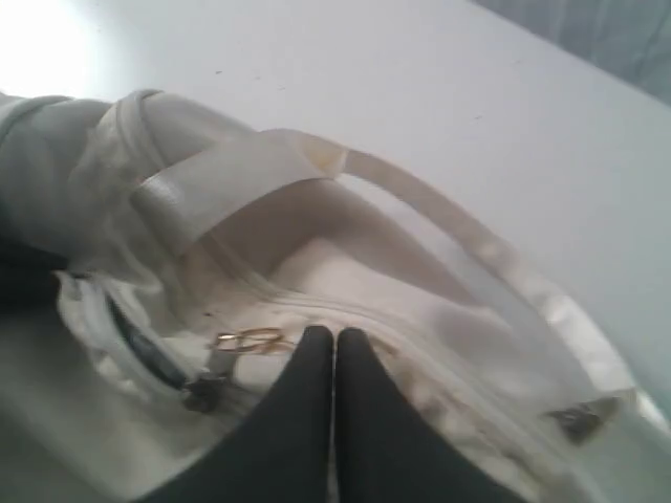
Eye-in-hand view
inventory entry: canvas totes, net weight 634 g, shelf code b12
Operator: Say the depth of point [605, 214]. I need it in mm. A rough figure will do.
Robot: 330
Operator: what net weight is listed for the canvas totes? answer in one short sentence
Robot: the listed net weight is 634 g.
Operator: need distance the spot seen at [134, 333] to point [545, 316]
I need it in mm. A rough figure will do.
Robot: 223
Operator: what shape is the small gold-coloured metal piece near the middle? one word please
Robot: ring
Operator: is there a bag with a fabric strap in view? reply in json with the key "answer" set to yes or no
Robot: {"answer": "yes"}
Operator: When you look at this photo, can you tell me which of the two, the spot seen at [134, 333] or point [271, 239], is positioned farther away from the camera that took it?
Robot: point [271, 239]
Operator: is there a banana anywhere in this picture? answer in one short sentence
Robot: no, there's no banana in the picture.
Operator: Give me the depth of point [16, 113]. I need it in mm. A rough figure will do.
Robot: 250
